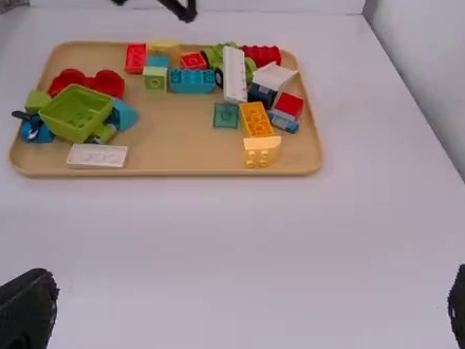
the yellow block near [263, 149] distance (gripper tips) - 40.6 centimetres
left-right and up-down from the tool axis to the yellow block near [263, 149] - right 0.9 centimetres / down 15.8 centimetres
